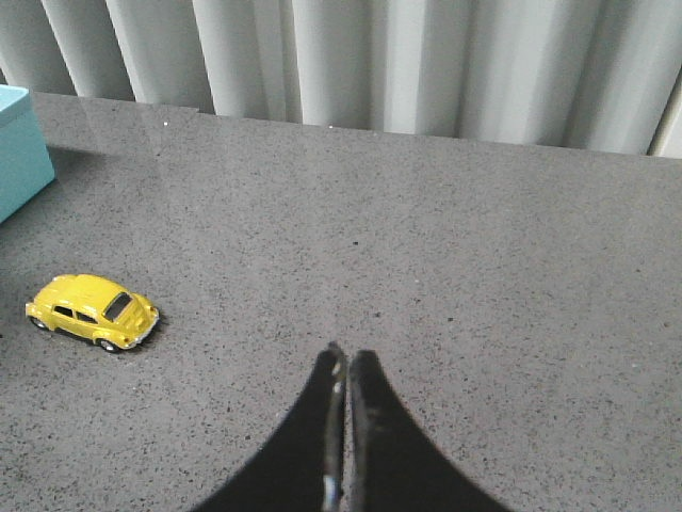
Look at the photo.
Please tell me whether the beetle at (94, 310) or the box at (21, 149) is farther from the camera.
The box.
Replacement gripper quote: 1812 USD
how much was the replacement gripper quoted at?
1812 USD
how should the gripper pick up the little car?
gently, by its sides
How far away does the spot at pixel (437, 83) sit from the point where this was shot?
62 centimeters.
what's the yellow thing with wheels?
a toy car
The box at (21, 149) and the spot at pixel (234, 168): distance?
21 centimeters.
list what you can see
toy car, teal box-like object, grey speckled surface, pale ribbed backdrop, dark gripper
